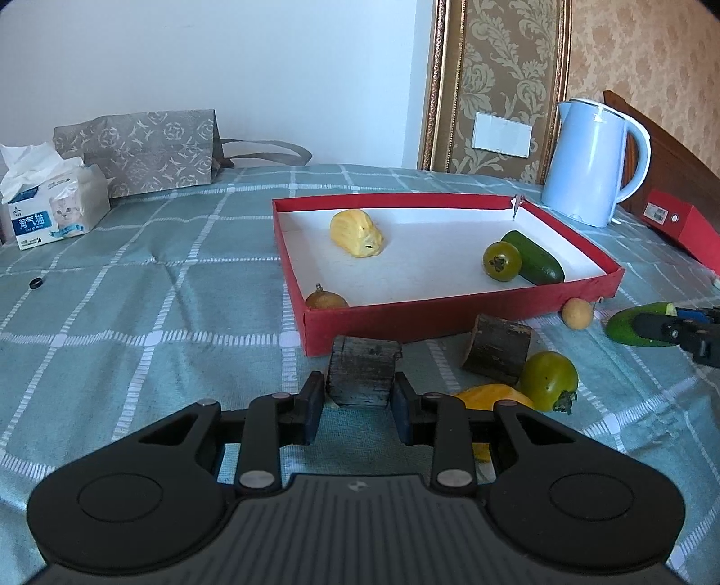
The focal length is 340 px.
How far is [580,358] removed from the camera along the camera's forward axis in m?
0.204

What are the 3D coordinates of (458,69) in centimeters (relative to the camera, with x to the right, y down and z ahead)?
(22.6, -50.9, 59.5)

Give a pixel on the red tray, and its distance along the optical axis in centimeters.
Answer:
[450, 311], 19.7 centimeters

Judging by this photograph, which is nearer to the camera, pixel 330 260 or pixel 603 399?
pixel 603 399

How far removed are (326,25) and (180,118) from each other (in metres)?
0.447

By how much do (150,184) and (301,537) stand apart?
50.8 cm

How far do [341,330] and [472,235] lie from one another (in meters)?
0.238

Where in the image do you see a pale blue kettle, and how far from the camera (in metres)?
(590,164), 0.466 metres

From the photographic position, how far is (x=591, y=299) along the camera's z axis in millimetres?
254

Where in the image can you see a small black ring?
[36, 284]

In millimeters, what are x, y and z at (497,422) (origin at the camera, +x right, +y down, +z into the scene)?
(41, 36, 88)

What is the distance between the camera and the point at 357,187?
0.472 meters

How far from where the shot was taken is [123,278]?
9.41 inches

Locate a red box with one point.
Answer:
(684, 227)

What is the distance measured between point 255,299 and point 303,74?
0.651 m

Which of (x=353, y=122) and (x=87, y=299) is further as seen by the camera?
(x=353, y=122)

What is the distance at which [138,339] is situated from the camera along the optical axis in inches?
7.28

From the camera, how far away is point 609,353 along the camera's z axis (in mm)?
209

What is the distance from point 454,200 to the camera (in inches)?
14.80

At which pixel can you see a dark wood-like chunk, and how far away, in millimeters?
(362, 371), 140 millimeters

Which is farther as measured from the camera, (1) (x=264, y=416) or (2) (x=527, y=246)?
(2) (x=527, y=246)

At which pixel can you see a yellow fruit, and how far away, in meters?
[356, 234], 0.278 meters

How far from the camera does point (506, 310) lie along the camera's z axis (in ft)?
0.717
